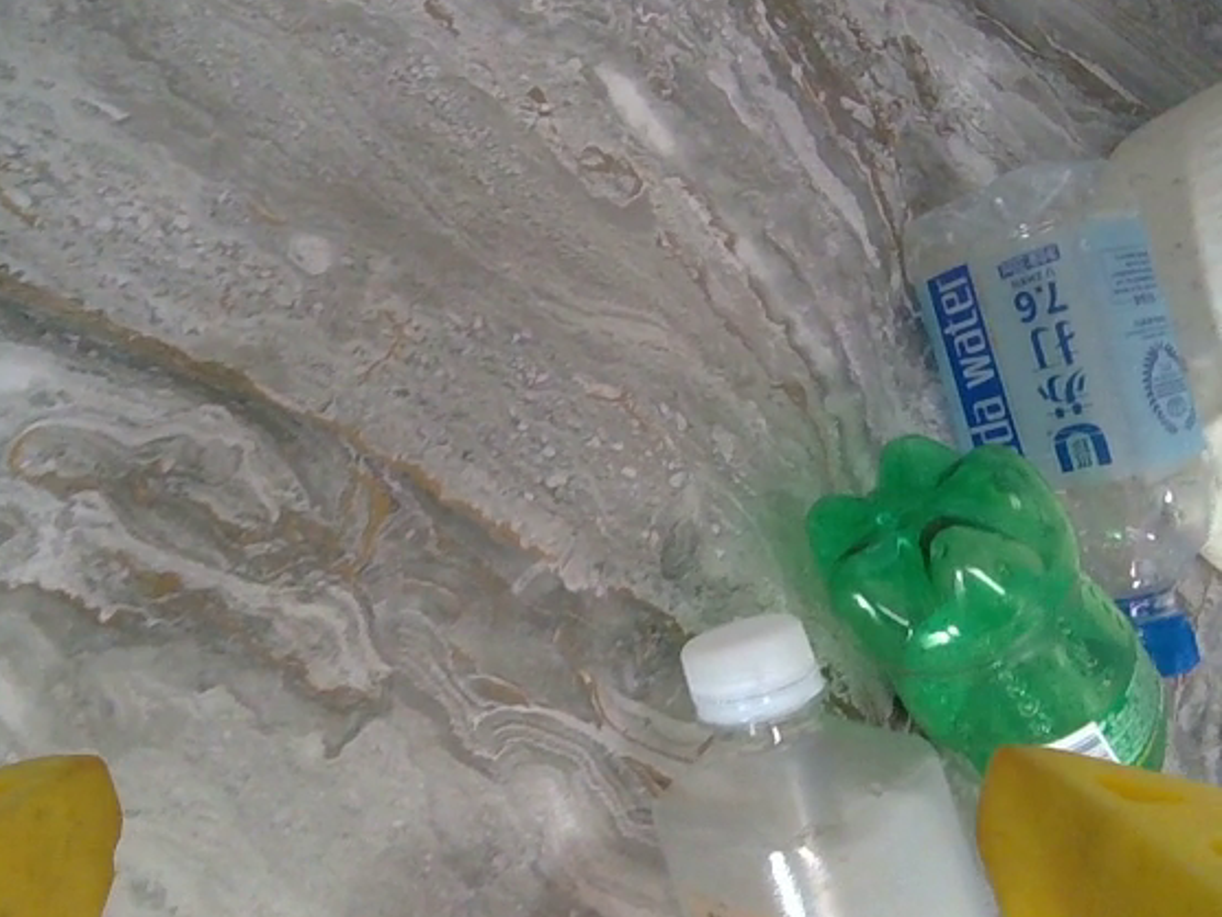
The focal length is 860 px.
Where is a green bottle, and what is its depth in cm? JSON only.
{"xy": [951, 569], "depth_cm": 20.6}
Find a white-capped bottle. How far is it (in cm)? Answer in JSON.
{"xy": [815, 843], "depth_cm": 17.4}
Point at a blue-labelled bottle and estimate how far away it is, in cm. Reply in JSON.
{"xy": [1049, 323], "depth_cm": 25.1}
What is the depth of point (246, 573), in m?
0.188
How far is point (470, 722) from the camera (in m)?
0.204
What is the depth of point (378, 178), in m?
0.217
